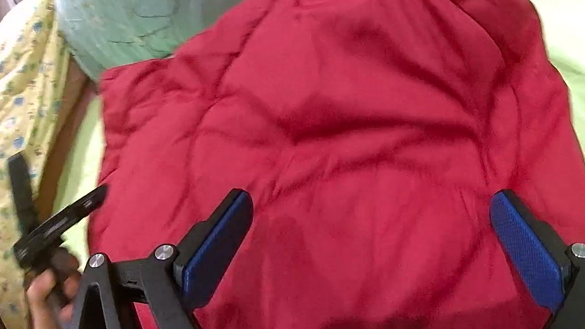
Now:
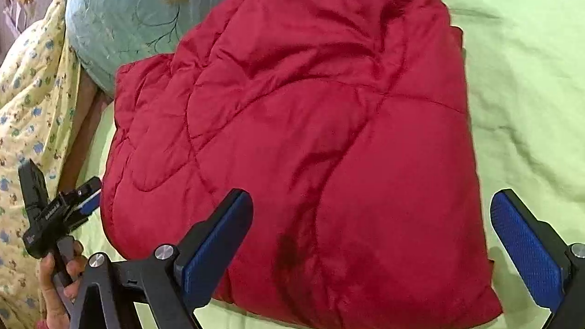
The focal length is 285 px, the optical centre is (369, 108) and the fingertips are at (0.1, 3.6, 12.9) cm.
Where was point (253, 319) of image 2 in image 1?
out of view
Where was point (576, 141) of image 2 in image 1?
out of view
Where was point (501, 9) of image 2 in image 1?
[584, 63]
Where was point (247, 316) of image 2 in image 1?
out of view
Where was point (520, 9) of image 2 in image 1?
out of view
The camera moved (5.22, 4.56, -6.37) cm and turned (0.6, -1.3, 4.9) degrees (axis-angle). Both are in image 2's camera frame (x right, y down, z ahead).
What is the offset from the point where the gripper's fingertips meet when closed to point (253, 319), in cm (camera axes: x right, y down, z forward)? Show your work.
Match in image 1: out of view, so can't triangulate
Estimated depth: about 15.0 cm
Right of the camera: about -8.3 cm
Down from the camera: about 15.1 cm
From the fingertips = (right, down, depth) - fingertips = (-8.3, 15.1, 15.0) - (0.1, 3.6, 12.9) = (-8.4, 11.5, 2.1) cm
If I closed now, would that point be between the fingertips? no
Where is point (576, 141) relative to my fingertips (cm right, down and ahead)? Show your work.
Match in image 1: out of view, so can't triangulate
Estimated depth: about 15.5 cm
Right of the camera: about 14.0 cm
Down from the camera: about 2.2 cm
From the fingertips = (right, down, depth) - fingertips = (14.0, 2.2, 15.5) - (0.1, 3.6, 12.9) = (13.9, -1.4, 2.6) cm
If I closed now, would that point be between the fingertips? no
